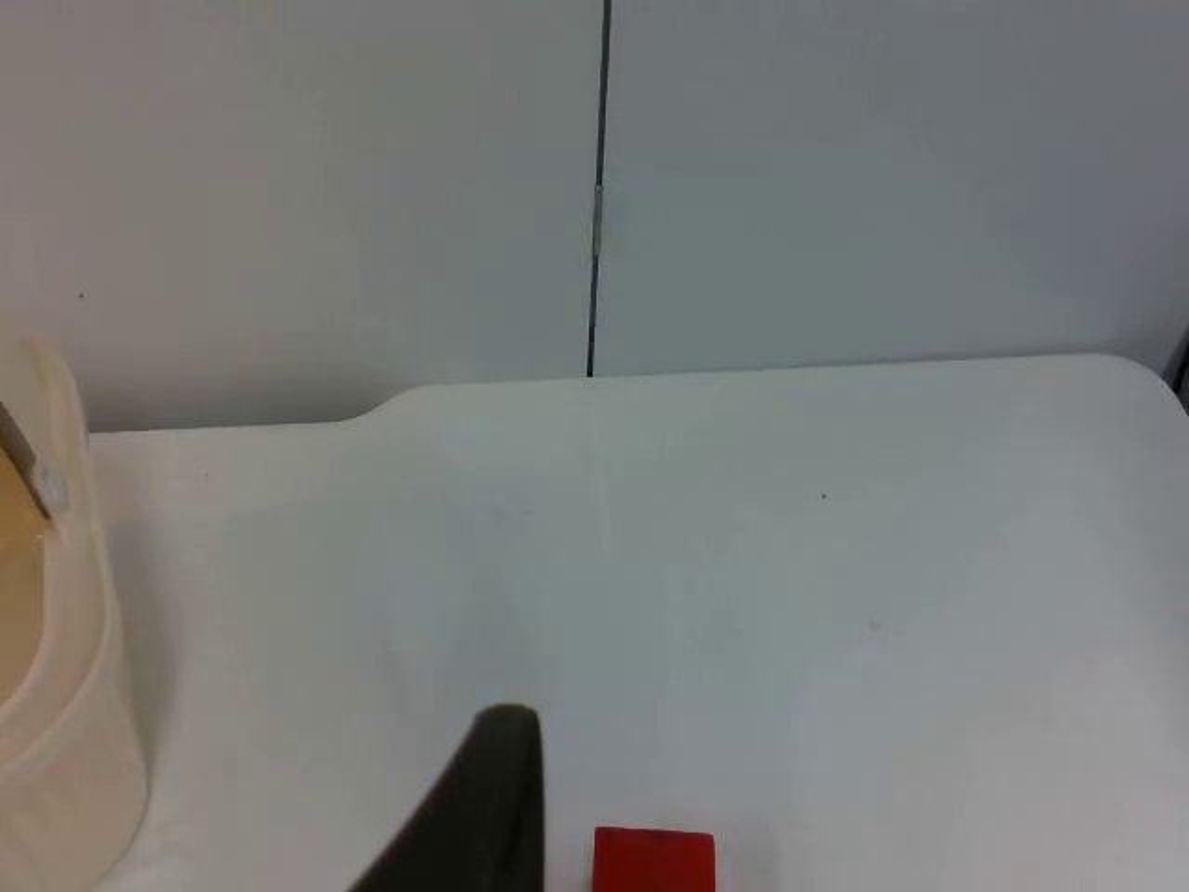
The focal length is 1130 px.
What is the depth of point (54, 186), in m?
0.562
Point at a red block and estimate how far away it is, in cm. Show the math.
Position in the image: (654, 863)
Endpoints: (593, 859), (716, 859)
Size in pixels = 716 − 593 = 123 px
Actual size ≈ 4.9 cm
Distance = focal length × actual size / size in pixels = 1130 × 4.9 / 123 = 45.0 cm
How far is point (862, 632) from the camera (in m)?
0.592
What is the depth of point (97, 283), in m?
0.612
